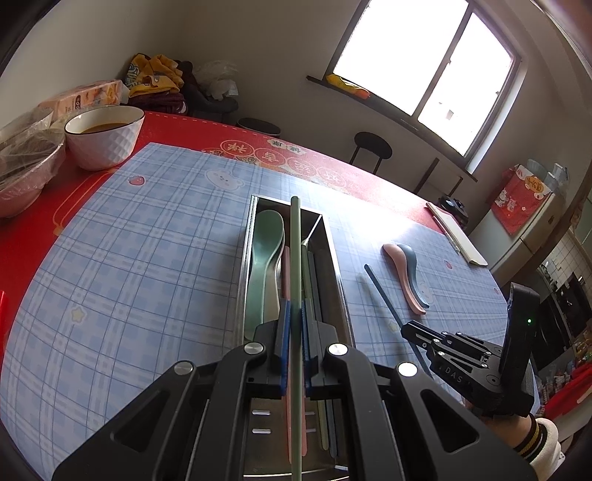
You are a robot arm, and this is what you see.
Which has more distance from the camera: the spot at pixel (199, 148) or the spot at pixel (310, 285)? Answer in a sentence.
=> I'd go with the spot at pixel (199, 148).
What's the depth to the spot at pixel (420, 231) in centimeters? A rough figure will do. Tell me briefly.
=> Around 48 cm.
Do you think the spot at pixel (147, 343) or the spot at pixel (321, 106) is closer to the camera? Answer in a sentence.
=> The spot at pixel (147, 343) is nearer the lens.
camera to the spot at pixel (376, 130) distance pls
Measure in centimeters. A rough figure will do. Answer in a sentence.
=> I'd estimate 118 cm.
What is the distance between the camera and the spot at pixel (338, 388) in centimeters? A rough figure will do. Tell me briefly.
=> Roughly 6 cm.
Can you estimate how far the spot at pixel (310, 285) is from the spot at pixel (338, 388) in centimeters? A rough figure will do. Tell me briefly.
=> Around 18 cm.
